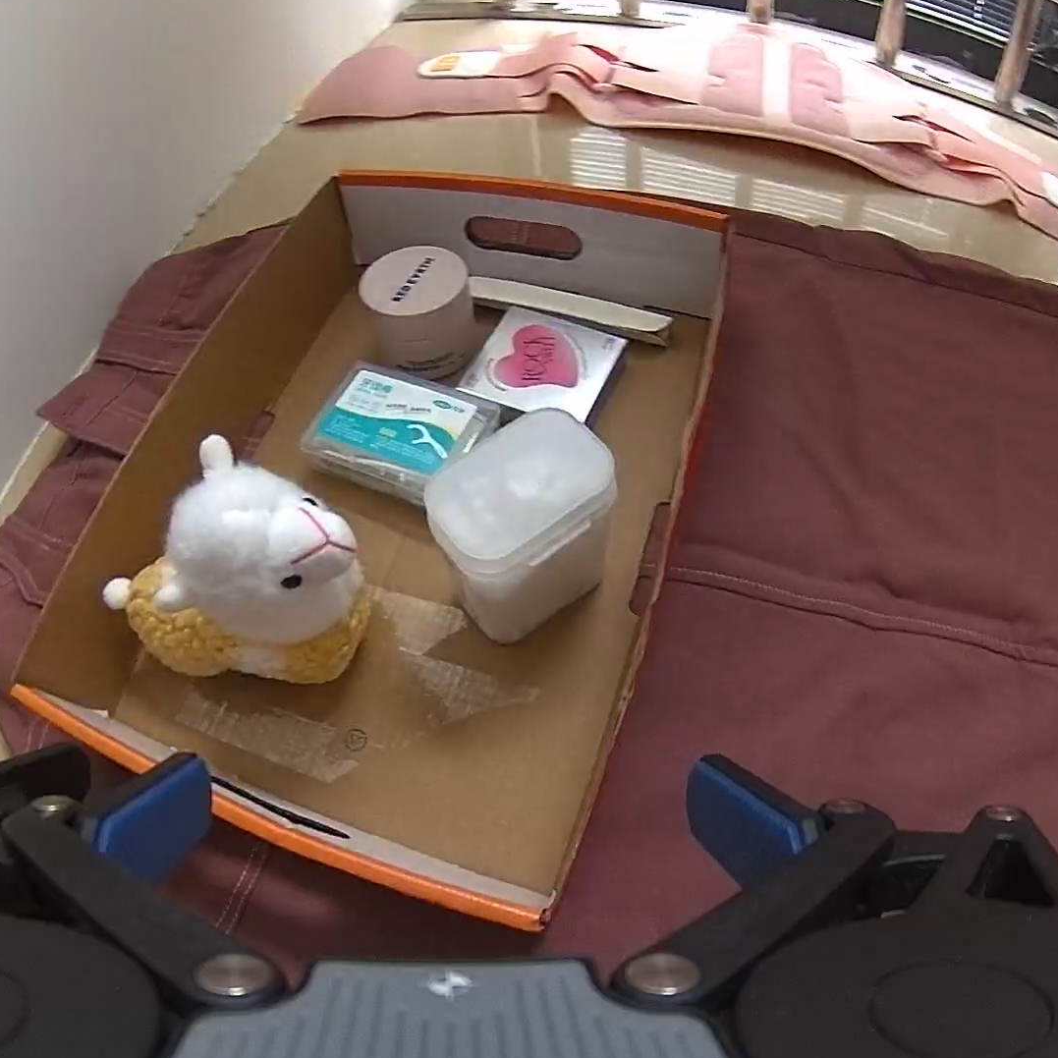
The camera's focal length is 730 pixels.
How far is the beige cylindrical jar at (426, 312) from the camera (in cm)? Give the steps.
Real span ≈ 5.1 cm
Opposite edges: (372, 324), (473, 302)
Span in pixels = sqrt((473 - 372)^2 + (324 - 302)^2) = 103 px
Depth = focal length * real span / span in pixels = 730 * 5.1 / 103 = 36.1 cm
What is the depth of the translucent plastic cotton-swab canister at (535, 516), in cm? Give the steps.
Real span ≈ 6.6 cm
Opposite edges: (454, 570), (614, 464)
Span in pixels = sqrt((614 - 454)^2 + (570 - 464)^2) = 192 px
Depth = focal length * real span / span in pixels = 730 * 6.6 / 192 = 25.1 cm
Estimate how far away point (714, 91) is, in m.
0.469
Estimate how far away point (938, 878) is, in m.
0.063
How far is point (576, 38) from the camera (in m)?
0.501
